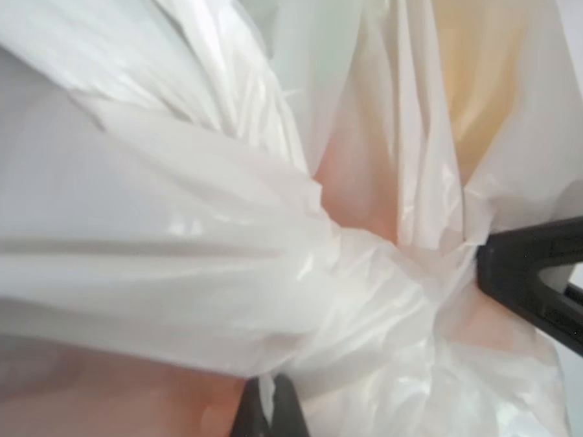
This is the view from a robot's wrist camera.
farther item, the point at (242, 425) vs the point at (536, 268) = The point at (536, 268).
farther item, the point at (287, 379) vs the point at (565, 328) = The point at (565, 328).
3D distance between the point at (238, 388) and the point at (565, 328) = 3.4 inches.
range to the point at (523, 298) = 4.9 inches.
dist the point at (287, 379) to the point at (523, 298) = 2.8 inches.
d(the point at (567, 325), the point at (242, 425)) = 3.5 inches.
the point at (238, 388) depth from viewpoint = 5.0 inches.
